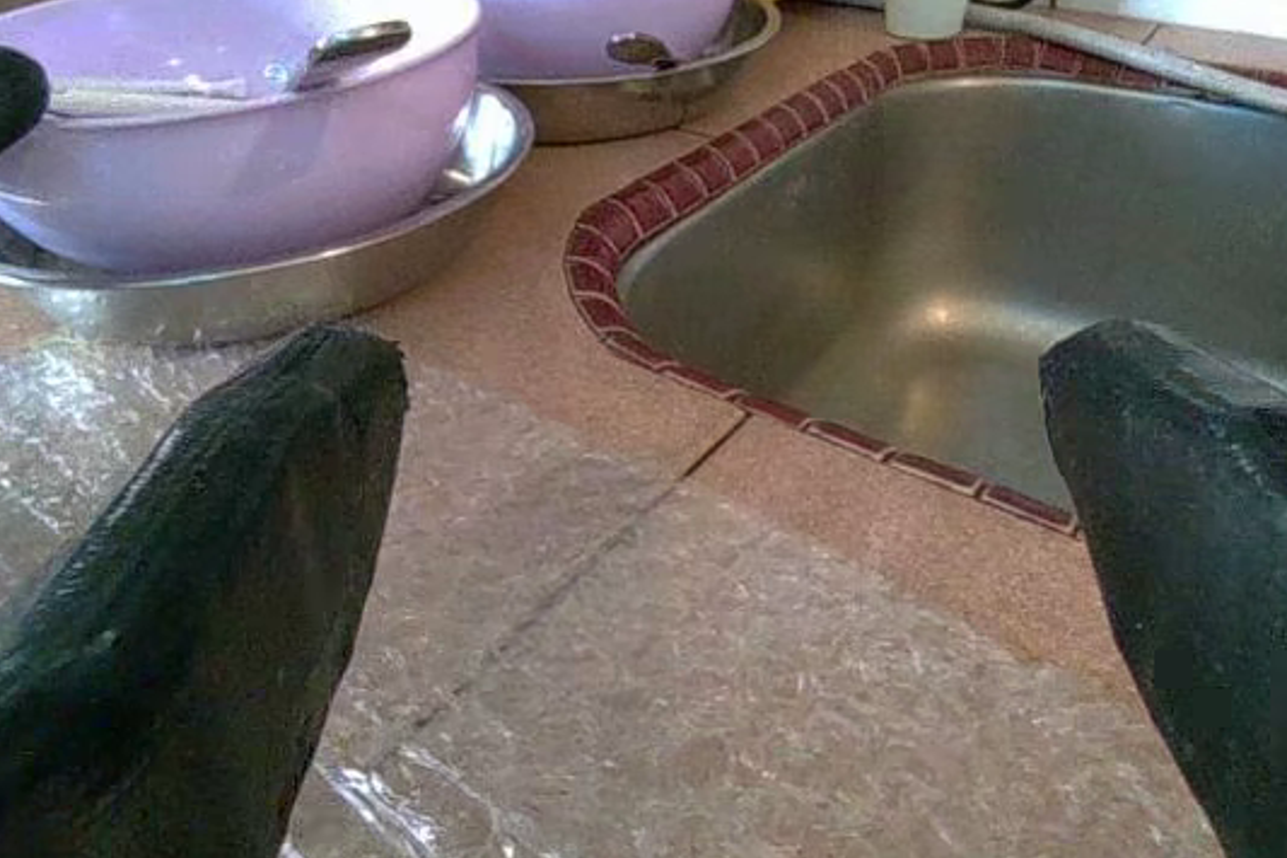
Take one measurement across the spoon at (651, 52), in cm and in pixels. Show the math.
Actual size ≈ 2.7 cm
Opposite edges: (607, 42), (677, 58)
Size in the image = √((677 − 607)² + (58 − 42)²) = 72 px
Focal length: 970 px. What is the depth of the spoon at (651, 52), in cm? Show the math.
Depth = focal length × actual size / size in the image = 970 × 2.7 / 72 = 36.4 cm
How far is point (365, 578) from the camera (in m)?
0.09
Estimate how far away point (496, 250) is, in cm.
29.1
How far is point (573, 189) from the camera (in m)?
0.33
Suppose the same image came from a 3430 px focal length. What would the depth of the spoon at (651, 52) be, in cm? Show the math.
Depth = focal length × actual size / size in the image = 3430 × 2.7 / 72 = 128.6 cm
